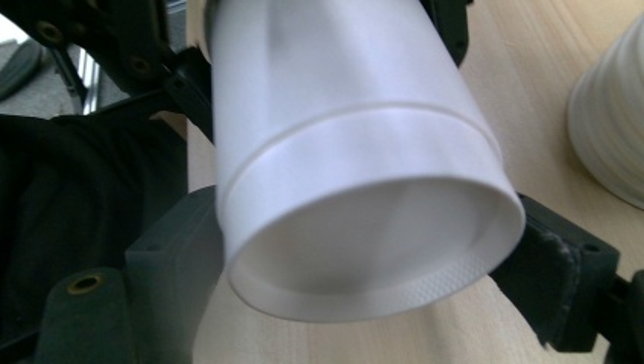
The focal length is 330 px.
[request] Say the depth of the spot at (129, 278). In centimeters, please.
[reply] 6.3 cm
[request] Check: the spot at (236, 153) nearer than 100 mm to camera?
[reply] Yes
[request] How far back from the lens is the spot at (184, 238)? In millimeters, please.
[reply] 68 mm
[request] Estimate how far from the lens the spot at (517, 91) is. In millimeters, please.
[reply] 168 mm
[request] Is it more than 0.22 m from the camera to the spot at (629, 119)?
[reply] No
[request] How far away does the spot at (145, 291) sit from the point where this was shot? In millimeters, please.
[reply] 62 mm
